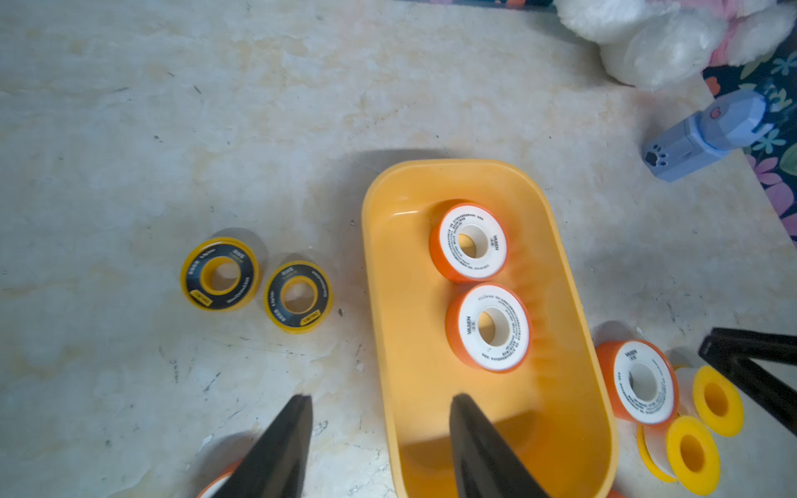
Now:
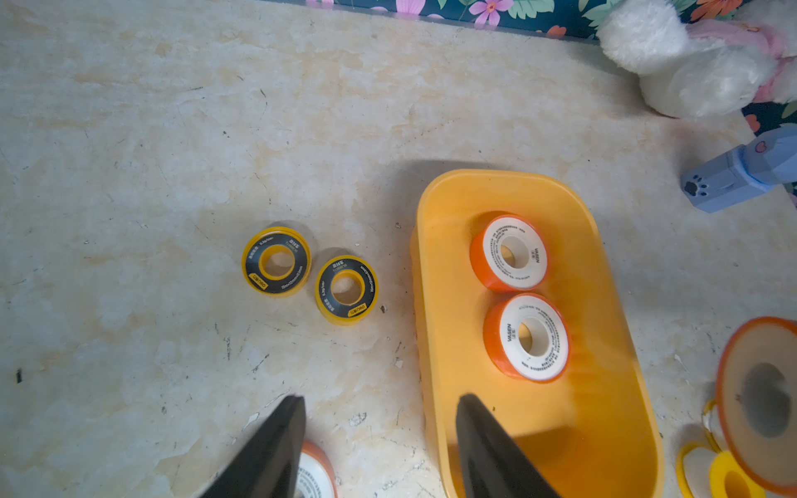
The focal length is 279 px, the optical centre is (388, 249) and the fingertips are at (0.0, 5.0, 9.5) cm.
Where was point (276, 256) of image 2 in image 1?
[221, 268]
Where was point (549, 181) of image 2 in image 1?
[503, 166]
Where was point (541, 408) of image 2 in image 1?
[503, 396]
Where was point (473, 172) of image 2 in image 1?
[421, 163]
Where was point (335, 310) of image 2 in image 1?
[287, 320]
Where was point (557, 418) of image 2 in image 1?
[521, 404]
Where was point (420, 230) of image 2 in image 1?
[366, 229]
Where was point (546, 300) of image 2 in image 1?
[506, 288]
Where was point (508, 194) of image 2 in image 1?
[464, 181]
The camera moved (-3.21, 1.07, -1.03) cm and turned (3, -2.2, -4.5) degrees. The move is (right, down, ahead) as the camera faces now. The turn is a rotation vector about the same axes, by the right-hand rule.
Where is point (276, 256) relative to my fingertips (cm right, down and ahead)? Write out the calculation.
In image 1: (221, 268)
Lens distortion: small
Corrected for the turn = (221, 268) rotated by (-3, 2.2, 4.5) degrees = (233, 270)
Parallax in x = 233 - 276 = -43 px
Pixels from centre = 233 - 388 = -155 px
Depth = (focal length * move right - pixels from centre * move ahead) / parallax = (279 * (-3.21) - (-155) * (-1.03)) / (-43) = (-895.59 - 159.65) / (-43) = -1055.24 / (-43) = 24.5 cm
Right of the camera = (x - centre x) * depth / focal length = (276 - 388) * 24.5 / 279 = -9.8 cm
Down from the camera = (y - centre y) * depth / focal length = (256 - 249) * 24.5 / 279 = 0.6 cm
From the fingertips = (right, down, depth) - fingertips = (-9.8, 0.6, 24.5) - (0.0, 5.0, 9.5) = (-9.8, -4.4, 15.0) cm
Between the fingers? no
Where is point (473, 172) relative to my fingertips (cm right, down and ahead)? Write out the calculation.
In image 1: (421, 163)
Lens distortion: small
Corrected for the turn = (421, 163) rotated by (-3, 2.2, 4.5) degrees = (437, 182)
Parallax in x = 437 - 473 = -36 px
Pixels from centre = 437 - 388 = 49 px
Depth = (focal length * move right - pixels from centre * move ahead) / parallax = (279 * (-3.21) - 49 * (-1.03)) / (-36) = (-895.59 - (-50.47)) / (-36) = -845.12 / (-36) = 23.5 cm
Right of the camera: about 7.2 cm
Down from the camera: about -6.1 cm
From the fingertips = (right, down, depth) - fingertips = (7.2, -6.1, 23.5) - (0.0, 5.0, 9.5) = (7.2, -11.1, 14.0) cm
Between the fingers? no
